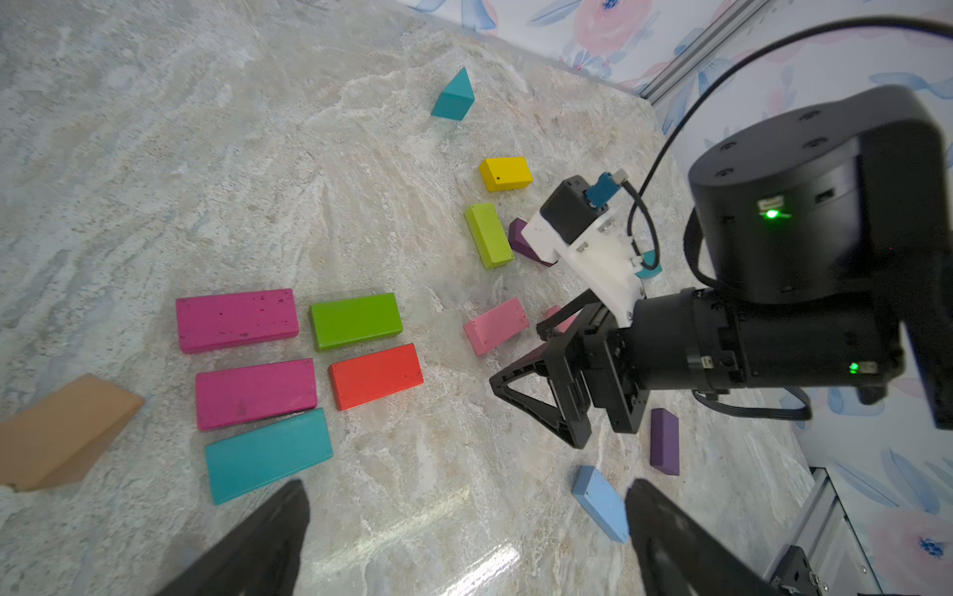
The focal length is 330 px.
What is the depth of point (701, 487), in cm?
39.6
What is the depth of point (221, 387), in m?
0.188
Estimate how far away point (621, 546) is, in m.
0.311
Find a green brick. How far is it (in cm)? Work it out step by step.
Position in the image: (349, 321)
Opposite edges: (314, 327), (398, 311)
Size in pixels = √((398 − 314)² + (327 − 311)²) = 86 px
Physical size ≈ 5.8 cm
Distance from the camera = focal length × physical size ÷ size in pixels = 330 × 5.8 ÷ 86 = 22.3 cm
